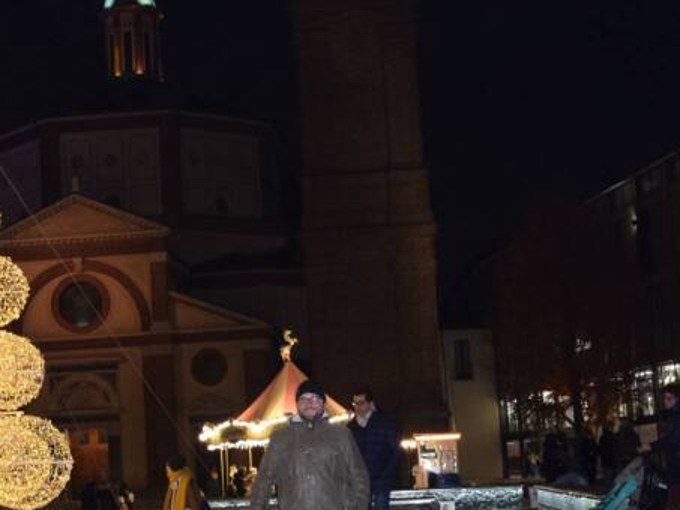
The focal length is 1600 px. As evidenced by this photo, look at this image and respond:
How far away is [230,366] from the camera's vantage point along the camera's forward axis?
62.4 metres

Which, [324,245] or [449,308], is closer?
[324,245]

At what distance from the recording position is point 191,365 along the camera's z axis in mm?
62511

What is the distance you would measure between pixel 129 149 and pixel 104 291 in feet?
28.0

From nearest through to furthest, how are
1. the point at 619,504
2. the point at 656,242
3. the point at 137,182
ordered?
the point at 619,504 → the point at 656,242 → the point at 137,182

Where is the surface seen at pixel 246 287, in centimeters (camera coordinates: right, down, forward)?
(-389, 135, 6655)

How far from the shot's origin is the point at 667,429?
16.1 metres

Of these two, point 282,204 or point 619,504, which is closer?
point 619,504

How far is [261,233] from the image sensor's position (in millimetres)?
70666

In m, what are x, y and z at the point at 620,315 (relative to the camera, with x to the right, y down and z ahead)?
(9.90, 2.14, 57.19)

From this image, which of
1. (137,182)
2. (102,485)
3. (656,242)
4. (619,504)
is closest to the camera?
(619,504)

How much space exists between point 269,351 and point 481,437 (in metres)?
11.6

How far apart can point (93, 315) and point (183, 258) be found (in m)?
6.50

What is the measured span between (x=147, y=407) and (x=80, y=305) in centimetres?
545

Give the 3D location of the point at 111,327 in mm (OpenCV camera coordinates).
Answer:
(-9013, 2880, 62690)

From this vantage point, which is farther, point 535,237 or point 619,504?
point 535,237

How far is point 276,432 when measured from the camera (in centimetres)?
923

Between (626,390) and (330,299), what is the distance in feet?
40.6

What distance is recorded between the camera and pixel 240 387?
2443 inches

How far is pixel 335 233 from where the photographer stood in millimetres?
51118

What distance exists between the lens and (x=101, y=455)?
61.0m

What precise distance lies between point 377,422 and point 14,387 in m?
3.27

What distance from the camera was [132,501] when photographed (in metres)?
55.2
